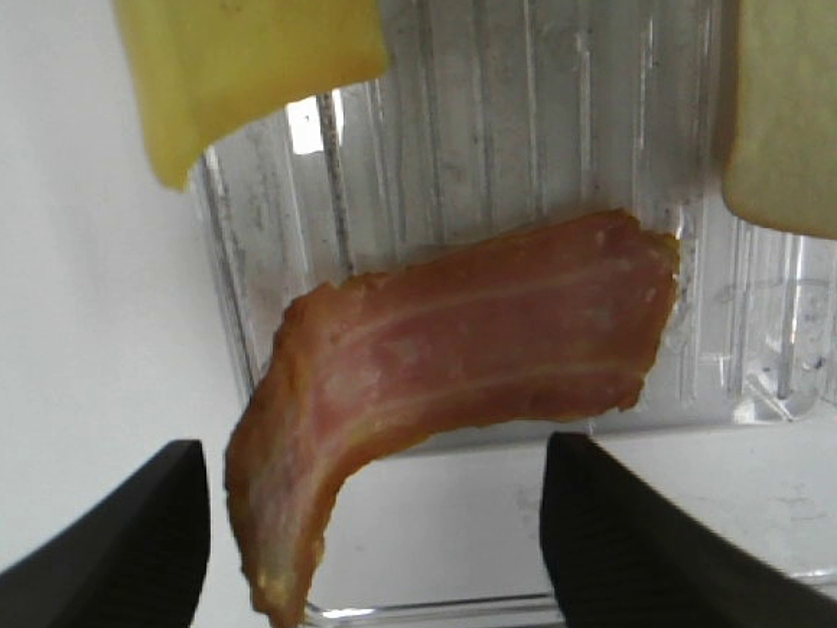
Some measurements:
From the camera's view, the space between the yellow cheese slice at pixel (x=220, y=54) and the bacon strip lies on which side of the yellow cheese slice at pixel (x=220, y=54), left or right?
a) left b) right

b

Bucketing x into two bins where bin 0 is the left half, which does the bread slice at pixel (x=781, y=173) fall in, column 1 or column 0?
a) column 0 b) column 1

b

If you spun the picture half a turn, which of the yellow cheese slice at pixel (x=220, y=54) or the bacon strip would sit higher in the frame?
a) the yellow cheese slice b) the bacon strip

b

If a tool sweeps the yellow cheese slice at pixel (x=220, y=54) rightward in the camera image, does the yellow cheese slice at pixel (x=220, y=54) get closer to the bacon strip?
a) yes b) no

a

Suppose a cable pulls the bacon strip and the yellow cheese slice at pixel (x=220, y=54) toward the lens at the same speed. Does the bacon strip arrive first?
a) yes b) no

b

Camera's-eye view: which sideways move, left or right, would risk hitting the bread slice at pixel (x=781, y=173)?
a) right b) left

a

